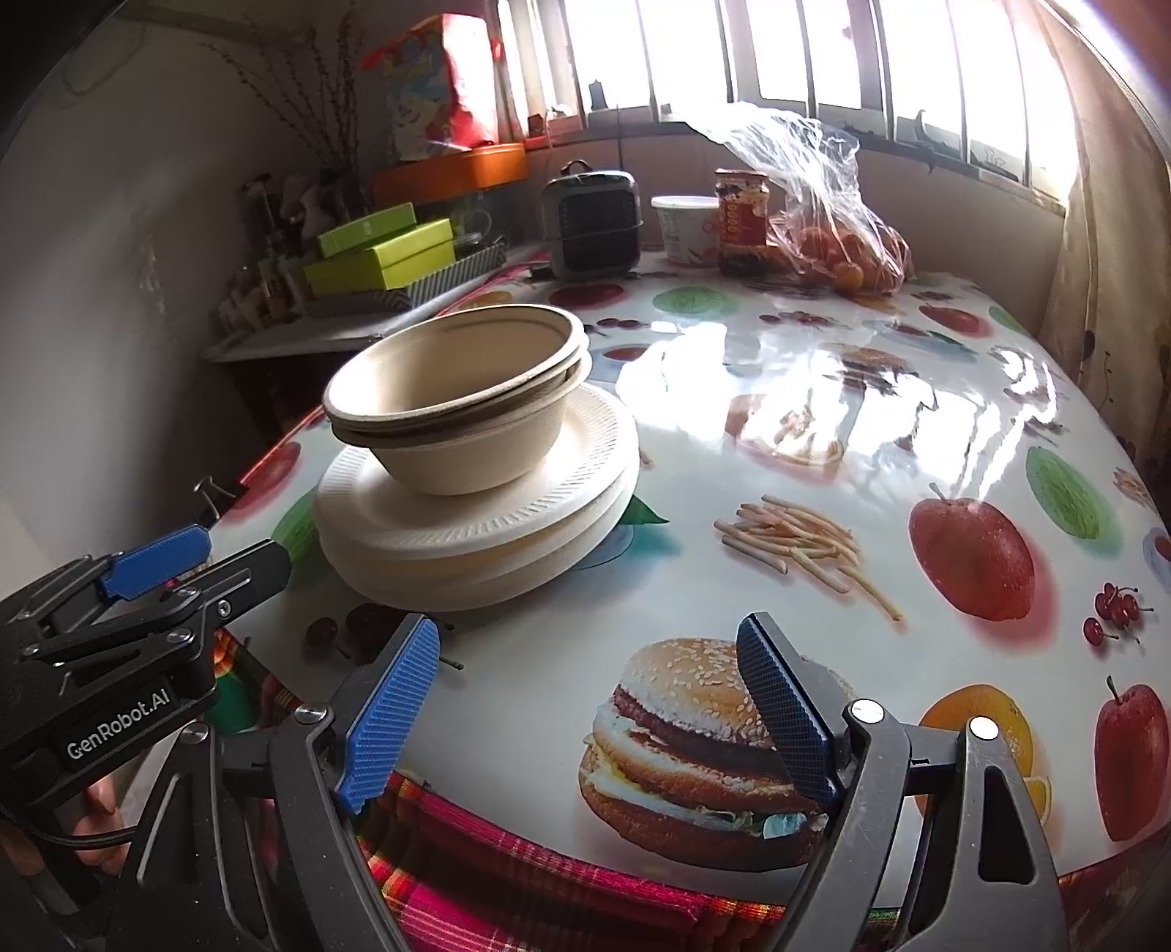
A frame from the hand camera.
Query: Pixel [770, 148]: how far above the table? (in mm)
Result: Around 167 millimetres.
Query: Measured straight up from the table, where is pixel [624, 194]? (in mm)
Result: Around 107 millimetres.
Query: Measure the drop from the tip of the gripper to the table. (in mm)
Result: Around 39 millimetres.
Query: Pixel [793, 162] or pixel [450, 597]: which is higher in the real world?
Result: Pixel [793, 162].
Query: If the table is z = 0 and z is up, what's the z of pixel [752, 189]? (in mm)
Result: Around 111 millimetres.
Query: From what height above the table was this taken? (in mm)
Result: Around 154 millimetres.
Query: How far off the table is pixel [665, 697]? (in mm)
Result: Around 0 millimetres.
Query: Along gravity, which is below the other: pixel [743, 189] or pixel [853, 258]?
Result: Pixel [853, 258].
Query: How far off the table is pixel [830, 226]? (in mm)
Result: Around 73 millimetres.
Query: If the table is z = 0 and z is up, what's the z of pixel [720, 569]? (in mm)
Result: Around 0 millimetres.
